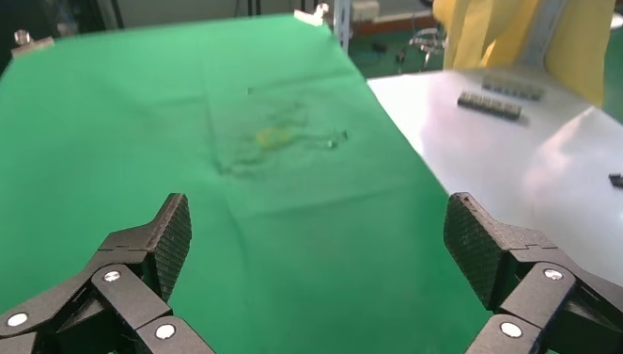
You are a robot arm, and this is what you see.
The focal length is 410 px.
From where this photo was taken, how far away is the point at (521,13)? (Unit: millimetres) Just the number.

888

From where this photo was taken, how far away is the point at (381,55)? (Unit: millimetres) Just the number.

2409

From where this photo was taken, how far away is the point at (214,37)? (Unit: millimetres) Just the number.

782

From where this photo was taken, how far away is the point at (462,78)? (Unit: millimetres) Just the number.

873

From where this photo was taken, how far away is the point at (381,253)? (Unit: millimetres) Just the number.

417

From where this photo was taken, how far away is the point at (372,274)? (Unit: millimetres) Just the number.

398

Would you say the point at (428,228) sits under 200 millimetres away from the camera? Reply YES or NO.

NO.

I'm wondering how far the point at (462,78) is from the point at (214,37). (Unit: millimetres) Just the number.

515

